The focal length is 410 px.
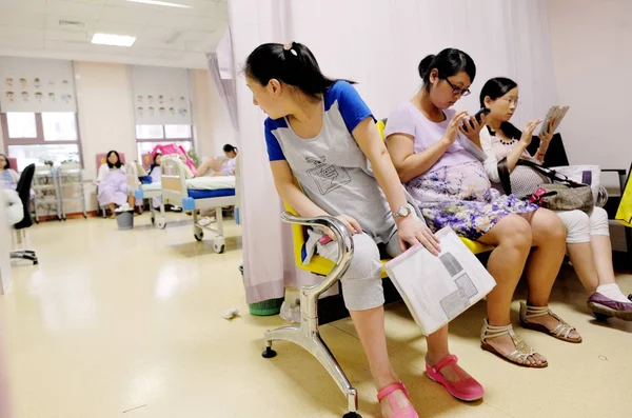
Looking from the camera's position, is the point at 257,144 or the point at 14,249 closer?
the point at 257,144

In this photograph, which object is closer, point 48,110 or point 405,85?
point 405,85

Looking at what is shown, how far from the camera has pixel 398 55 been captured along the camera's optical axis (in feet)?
7.32

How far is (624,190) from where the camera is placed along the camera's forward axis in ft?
7.08

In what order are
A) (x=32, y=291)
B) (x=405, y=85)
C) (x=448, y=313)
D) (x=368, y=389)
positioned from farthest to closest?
(x=32, y=291), (x=405, y=85), (x=368, y=389), (x=448, y=313)

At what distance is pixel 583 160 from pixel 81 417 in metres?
3.28

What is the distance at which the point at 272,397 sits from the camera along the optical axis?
1310 mm

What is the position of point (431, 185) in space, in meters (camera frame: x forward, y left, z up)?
(1.59, -0.44, 0.09)

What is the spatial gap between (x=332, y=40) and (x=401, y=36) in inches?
19.1

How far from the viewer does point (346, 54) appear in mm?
2045

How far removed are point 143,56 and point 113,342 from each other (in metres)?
6.66

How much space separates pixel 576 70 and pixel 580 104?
0.82 ft

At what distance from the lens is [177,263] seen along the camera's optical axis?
10.8 ft

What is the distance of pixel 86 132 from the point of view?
296 inches

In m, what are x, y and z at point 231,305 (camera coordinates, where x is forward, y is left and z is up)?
(2.22, 0.45, -0.52)

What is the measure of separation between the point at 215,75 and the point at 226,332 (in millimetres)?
1735

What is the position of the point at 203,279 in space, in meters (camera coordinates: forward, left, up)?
(2.81, 0.76, -0.48)

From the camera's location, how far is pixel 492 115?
6.79ft

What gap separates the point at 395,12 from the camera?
7.32ft

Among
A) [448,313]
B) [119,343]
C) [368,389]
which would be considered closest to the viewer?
[448,313]

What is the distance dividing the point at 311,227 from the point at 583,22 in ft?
9.12

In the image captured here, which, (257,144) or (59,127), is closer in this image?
(257,144)

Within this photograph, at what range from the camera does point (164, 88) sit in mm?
8141
